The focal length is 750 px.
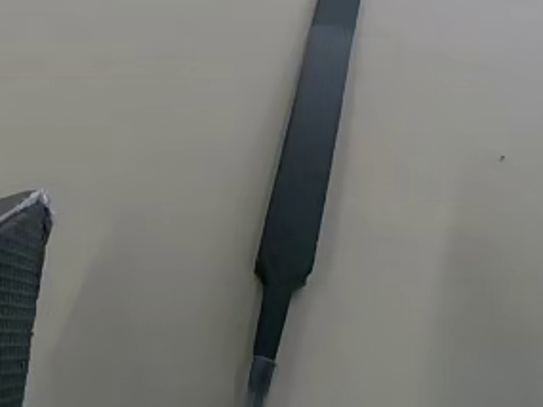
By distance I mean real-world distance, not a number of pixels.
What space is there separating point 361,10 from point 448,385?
83 mm

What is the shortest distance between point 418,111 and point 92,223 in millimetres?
67

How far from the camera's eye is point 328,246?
12.7cm

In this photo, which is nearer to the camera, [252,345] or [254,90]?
[252,345]

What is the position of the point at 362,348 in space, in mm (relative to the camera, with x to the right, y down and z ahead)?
(14, 22, 118)

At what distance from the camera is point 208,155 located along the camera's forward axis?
0.133m

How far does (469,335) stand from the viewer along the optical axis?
0.120 metres

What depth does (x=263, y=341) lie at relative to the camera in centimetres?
11.6

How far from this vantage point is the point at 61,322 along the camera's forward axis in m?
0.110

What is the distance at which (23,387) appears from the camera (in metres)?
0.095

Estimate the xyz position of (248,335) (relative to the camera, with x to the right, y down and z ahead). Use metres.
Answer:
(-0.004, 0.020, 0.116)

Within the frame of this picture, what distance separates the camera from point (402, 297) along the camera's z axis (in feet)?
0.404

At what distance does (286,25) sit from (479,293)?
0.220 feet

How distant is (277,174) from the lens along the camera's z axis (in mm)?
133

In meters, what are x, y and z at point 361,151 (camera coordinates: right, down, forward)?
(0.016, -0.010, 0.139)

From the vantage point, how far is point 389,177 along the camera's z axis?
13.7cm

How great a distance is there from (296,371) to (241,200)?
31 millimetres

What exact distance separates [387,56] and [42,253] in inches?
3.23

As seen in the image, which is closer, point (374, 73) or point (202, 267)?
point (202, 267)

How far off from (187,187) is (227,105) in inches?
0.80
